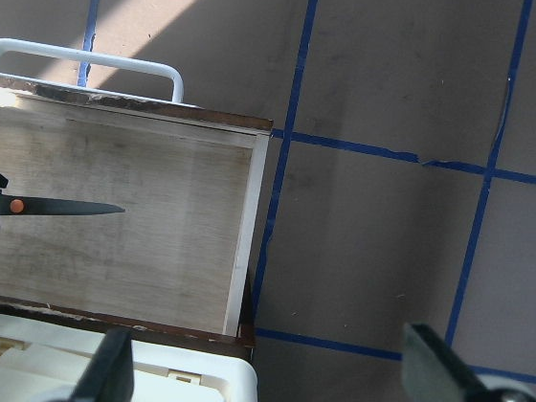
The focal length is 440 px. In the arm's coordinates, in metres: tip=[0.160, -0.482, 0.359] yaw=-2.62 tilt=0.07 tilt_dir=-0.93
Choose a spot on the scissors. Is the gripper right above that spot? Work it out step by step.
Scissors: at (57, 208)
Going straight down, the gripper lands at: (250, 234)
Gap right in the image ≈ -0.156 m
Gap up in the image ≈ 0.026 m
Image right, in the arm's axes = (cos(yaw), sin(yaw)) = (cos(-2.62), sin(-2.62)) = (-0.867, -0.498)
Image up, in the arm's axes = (-sin(yaw), cos(yaw)) = (0.498, -0.867)
Move = gap right × image right + gap up × image up = -0.156 × (-0.867, -0.498) + 0.026 × (0.498, -0.867) = (0.148, 0.055) m
New position = tip + move = (0.160, -0.482) + (0.148, 0.055) = (0.308, -0.427) m
Length of the move = √(0.148² + 0.055²) = 0.158 m
Lined up (within 0.02 m)? 0.158 ≥ 0.02, so no
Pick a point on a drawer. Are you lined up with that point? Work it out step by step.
Drawer: at (190, 229)
Going straight down, the gripper lands at: (250, 234)
Gap right in the image ≈ -0.052 m
Gap up in the image ≈ 0.001 m
Image right, in the arm's axes = (cos(yaw), sin(yaw)) = (cos(-2.62), sin(-2.62)) = (-0.867, -0.498)
Image up, in the arm's axes = (-sin(yaw), cos(yaw)) = (0.498, -0.867)
Move = gap right × image right + gap up × image up = -0.052 × (-0.867, -0.498) + 0.001 × (0.498, -0.867) = (0.046, 0.025) m
New position = tip + move = (0.160, -0.482) + (0.046, 0.025) = (0.206, -0.457) m
Length of the move = √(0.046² + 0.025²) = 0.052 m
Lined up (within 0.02 m)? 0.052 ≥ 0.02, so no
